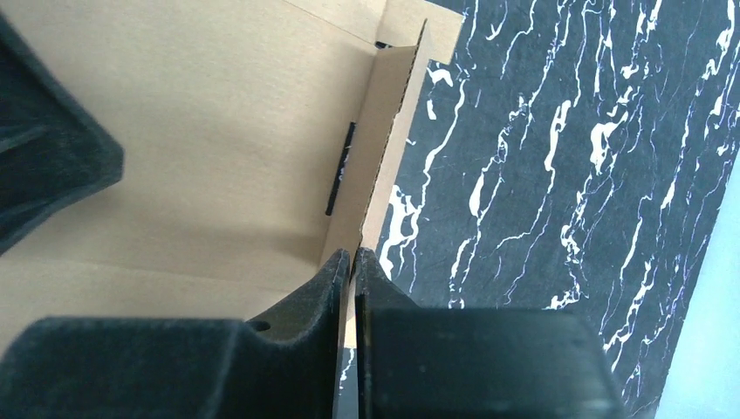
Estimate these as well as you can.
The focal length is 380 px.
the spot at pixel 508,120 z-depth: 246 mm
closer one (the spot at pixel 694,136, the spot at pixel 339,80): the spot at pixel 339,80
depth reading for the spot at pixel 200,81: 160 mm
the spot at pixel 710,23 depth: 341 mm
the spot at pixel 267,195 camera distance: 181 mm
